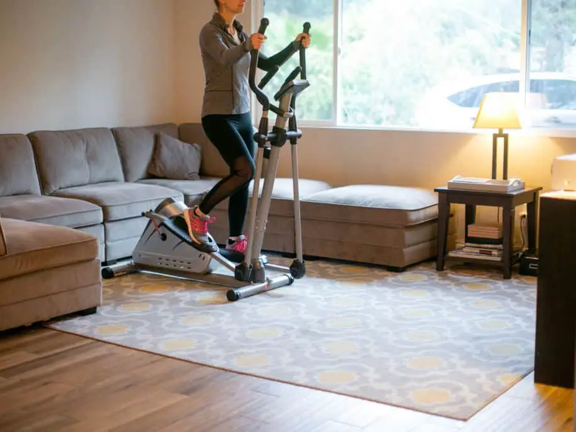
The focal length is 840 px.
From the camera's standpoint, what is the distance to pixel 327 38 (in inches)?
261

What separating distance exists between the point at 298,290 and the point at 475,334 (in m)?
1.25

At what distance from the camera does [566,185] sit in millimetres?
3664

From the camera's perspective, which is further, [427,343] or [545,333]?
[427,343]

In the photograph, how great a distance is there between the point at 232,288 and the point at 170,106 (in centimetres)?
278

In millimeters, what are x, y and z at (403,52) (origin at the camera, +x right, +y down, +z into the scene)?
(857, -1208, 6238)

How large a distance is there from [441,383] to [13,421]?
65.0 inches

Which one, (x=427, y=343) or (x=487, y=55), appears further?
(x=487, y=55)

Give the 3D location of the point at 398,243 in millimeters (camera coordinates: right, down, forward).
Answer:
(709, 174, 5399)

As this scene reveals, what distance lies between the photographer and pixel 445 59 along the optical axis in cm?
605

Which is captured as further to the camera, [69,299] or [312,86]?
[312,86]

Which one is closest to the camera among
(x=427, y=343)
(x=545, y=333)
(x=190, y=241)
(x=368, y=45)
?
(x=545, y=333)

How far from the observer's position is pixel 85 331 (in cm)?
419

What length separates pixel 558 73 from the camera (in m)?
5.57

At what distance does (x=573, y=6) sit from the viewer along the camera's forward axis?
17.9 feet

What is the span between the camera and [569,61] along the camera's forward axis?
551 cm

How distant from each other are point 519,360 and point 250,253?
5.82 ft

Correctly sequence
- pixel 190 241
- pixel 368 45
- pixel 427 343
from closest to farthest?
pixel 427 343
pixel 190 241
pixel 368 45

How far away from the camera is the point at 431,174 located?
6.13m

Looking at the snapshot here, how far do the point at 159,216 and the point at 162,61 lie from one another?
7.96 ft

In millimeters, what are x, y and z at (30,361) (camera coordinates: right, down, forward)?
(-1144, 645, 3746)

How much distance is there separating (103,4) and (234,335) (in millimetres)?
3574

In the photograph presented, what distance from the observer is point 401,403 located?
320 centimetres
